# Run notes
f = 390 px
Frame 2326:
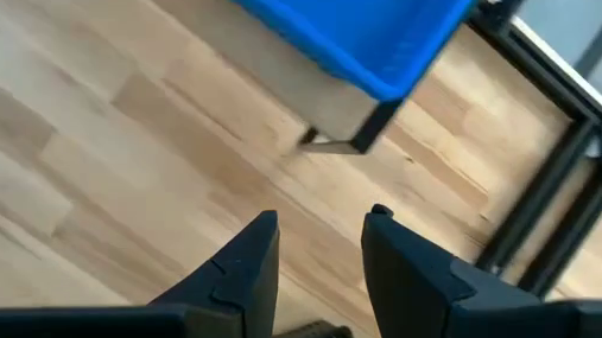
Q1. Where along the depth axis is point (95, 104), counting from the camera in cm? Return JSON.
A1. {"answer_cm": 33.0}

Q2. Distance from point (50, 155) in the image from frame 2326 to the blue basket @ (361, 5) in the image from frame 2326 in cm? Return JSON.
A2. {"answer_cm": 28.7}

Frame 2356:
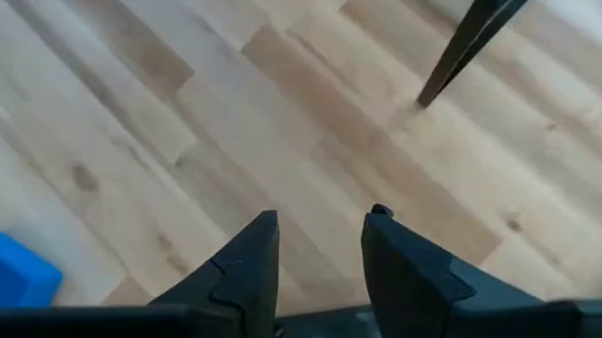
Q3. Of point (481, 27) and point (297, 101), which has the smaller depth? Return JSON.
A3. {"answer": "point (481, 27)"}

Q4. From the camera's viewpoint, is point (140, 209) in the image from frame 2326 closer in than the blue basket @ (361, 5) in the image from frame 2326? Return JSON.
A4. {"answer": false}

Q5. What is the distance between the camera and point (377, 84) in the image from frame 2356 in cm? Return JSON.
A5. {"answer_cm": 35.4}

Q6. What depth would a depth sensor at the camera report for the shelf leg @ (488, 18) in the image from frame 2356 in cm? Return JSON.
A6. {"answer_cm": 18.0}

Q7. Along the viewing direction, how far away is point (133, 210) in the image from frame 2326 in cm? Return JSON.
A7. {"answer_cm": 34.0}

